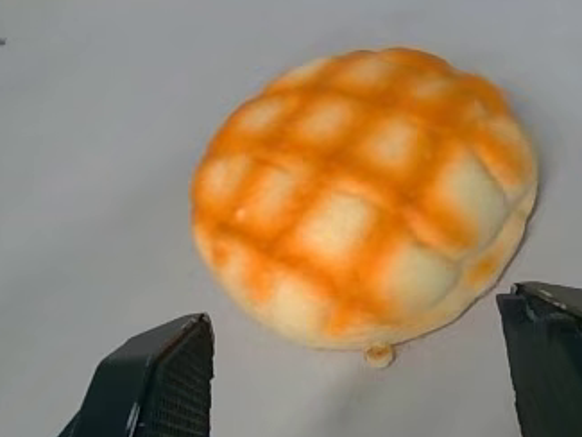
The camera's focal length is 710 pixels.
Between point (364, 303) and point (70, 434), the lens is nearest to point (70, 434).
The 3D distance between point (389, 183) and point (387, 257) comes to 1.9cm.
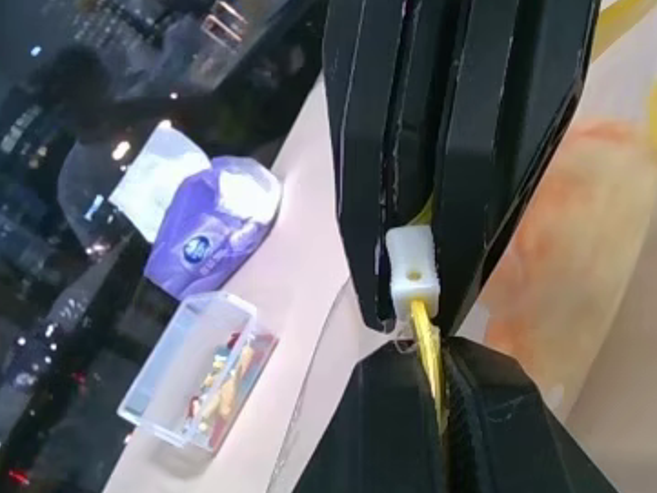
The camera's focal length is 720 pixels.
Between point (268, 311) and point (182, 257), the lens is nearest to point (268, 311).
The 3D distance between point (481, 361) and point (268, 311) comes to 46.0cm.
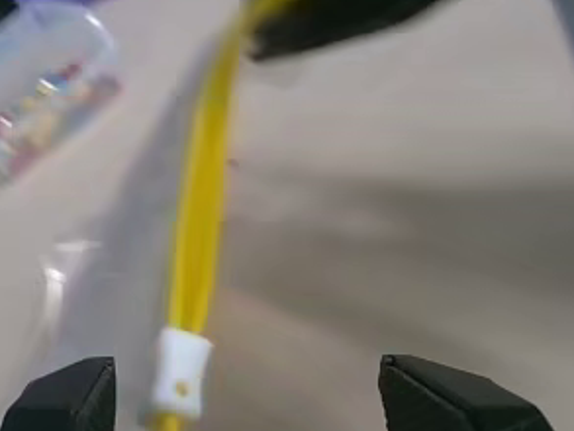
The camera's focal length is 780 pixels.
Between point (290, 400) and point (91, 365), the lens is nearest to point (91, 365).
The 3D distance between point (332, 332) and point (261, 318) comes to 2.7cm.
